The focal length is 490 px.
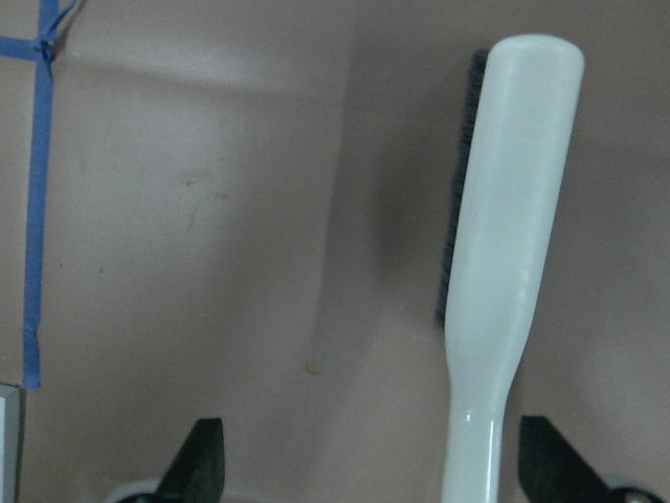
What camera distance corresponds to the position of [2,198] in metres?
0.271

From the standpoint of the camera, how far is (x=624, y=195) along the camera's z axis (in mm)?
253

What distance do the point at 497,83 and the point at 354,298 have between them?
13.2cm

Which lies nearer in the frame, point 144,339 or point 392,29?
point 392,29

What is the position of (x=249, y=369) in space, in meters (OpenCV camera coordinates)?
(-0.051, 0.067, 0.282)

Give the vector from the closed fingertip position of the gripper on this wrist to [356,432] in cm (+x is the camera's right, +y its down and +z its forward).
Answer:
(-0.1, 4.8, 12.6)

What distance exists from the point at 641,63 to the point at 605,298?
0.121 meters

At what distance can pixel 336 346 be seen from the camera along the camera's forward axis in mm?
277

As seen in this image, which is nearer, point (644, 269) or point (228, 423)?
point (644, 269)

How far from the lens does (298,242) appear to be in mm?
267

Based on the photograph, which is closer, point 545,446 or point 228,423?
point 545,446

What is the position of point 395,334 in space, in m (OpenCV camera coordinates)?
(0.032, 0.046, 0.274)

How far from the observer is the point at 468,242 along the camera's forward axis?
0.211 metres

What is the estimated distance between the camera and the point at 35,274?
0.912ft

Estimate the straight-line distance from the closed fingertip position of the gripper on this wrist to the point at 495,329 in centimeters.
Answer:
8.5

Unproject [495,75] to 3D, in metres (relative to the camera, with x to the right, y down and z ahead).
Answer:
(0.065, -0.074, 0.201)

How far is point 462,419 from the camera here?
0.228 meters

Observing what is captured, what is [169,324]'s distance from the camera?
0.917ft

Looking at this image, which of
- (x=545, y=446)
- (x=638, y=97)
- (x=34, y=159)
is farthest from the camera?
(x=34, y=159)

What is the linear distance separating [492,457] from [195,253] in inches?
7.30

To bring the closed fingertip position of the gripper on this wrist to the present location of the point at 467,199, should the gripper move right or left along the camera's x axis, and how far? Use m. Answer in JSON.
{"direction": "right", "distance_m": 0.044}

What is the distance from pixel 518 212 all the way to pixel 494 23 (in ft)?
0.339

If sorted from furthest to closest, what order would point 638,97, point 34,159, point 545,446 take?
1. point 34,159
2. point 638,97
3. point 545,446

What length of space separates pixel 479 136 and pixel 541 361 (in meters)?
0.139

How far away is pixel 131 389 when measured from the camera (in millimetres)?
288

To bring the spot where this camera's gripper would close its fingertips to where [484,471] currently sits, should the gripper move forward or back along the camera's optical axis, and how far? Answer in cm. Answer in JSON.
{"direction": "forward", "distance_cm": 6.7}

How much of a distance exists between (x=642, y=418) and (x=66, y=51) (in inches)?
14.78
